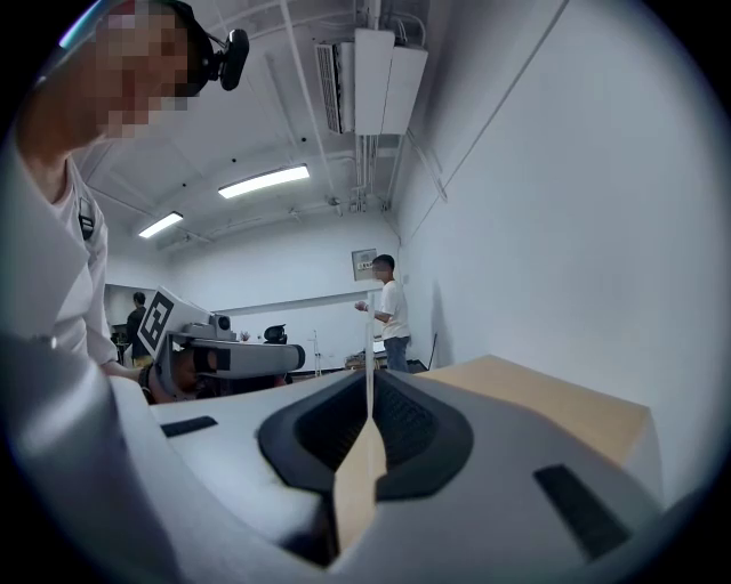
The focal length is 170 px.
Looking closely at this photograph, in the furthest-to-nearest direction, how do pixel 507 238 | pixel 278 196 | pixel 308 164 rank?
1. pixel 278 196
2. pixel 308 164
3. pixel 507 238

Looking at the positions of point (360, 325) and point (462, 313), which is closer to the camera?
point (462, 313)

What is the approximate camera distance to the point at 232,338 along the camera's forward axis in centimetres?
18.7

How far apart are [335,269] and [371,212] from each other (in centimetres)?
131.5

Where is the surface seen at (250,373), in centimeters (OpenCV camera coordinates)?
(-10.1, 7.1, 12.1)

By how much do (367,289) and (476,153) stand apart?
2551mm

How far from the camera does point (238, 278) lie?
3.055 meters

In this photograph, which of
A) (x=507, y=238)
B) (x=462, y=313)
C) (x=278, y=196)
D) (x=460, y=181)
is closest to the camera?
(x=507, y=238)

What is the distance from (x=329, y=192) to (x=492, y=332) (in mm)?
3127

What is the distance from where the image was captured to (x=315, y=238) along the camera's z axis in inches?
123.09

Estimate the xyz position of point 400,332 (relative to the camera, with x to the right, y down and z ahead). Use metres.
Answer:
(0.313, 0.435, 1.713)

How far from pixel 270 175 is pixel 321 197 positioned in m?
1.266

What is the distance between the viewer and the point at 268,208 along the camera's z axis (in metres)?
2.770

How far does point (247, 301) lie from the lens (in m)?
3.042

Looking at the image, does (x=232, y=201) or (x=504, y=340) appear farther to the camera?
(x=232, y=201)

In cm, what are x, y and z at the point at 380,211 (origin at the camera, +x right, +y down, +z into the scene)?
(22.0, -152.2, 317.7)

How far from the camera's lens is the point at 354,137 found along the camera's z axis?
1823mm

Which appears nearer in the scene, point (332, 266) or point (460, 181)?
point (460, 181)

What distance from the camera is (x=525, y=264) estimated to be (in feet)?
2.278

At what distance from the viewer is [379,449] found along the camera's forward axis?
45.3cm

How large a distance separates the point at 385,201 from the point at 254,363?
129.54 inches

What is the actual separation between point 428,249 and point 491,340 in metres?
1.205

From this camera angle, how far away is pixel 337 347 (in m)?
3.109
